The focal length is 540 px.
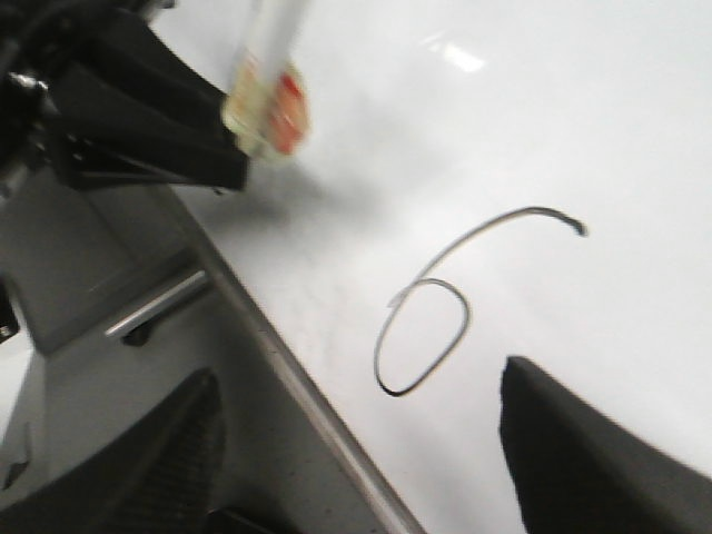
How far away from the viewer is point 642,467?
72mm

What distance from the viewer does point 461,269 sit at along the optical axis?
0.824 ft

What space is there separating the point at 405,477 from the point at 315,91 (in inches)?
8.56

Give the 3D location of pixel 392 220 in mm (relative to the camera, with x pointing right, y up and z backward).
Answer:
(16, 18, -280)

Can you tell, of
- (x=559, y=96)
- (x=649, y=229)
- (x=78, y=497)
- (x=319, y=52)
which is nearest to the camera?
(x=78, y=497)

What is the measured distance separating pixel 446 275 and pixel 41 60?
182 mm

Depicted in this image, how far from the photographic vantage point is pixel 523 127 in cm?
22.6

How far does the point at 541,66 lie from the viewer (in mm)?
220

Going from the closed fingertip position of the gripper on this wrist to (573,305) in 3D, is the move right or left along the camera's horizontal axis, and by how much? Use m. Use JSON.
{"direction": "right", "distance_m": 0.083}

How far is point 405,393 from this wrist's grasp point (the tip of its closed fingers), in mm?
166

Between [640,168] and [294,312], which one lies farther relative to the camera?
[294,312]

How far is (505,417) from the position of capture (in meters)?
0.110

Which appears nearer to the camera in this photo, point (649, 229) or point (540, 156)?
point (649, 229)

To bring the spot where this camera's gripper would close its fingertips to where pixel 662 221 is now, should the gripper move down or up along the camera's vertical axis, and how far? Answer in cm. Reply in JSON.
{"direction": "up", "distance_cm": 4.3}

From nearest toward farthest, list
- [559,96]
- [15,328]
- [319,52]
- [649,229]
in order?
[649,229]
[559,96]
[319,52]
[15,328]

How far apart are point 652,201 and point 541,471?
0.444ft

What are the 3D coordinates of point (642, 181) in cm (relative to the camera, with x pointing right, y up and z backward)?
(10.0, 2.6, -19.5)

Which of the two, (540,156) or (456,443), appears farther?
(456,443)

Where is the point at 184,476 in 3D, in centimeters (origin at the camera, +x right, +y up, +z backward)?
(-2.9, -3.6, -9.0)

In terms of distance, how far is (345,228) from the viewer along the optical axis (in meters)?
0.304

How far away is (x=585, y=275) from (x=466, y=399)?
81 mm

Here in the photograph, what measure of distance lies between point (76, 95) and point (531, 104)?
17.4cm

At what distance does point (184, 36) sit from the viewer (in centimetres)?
42.7

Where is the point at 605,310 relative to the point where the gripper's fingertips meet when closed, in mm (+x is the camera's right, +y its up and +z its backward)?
(91, 11, -89)

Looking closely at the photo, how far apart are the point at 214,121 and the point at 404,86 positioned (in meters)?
0.100

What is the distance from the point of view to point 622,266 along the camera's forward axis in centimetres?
20.1

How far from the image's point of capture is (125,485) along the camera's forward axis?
0.235 ft
